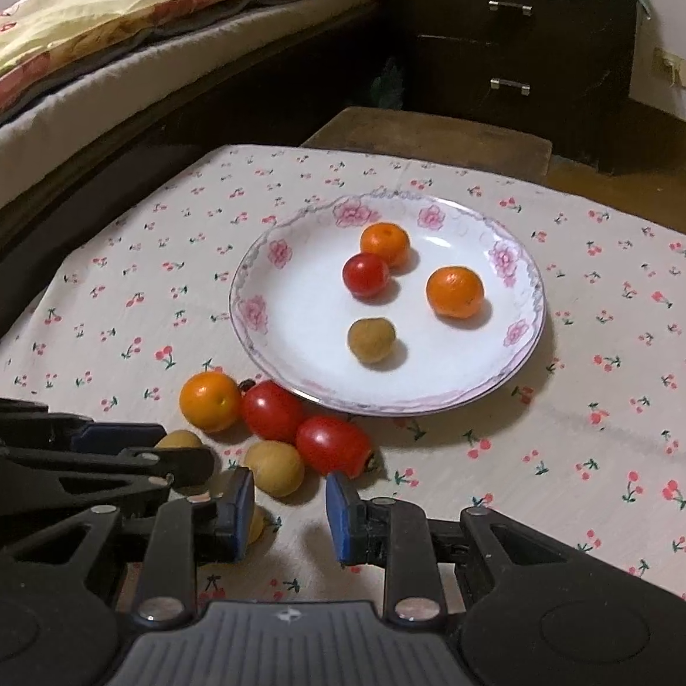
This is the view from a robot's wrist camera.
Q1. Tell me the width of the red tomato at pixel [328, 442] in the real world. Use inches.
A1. 1.4 inches

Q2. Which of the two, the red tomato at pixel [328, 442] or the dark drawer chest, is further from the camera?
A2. the dark drawer chest

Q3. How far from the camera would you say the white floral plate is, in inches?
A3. 10.7 inches

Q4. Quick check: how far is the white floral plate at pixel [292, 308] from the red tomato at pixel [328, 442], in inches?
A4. 4.1 inches

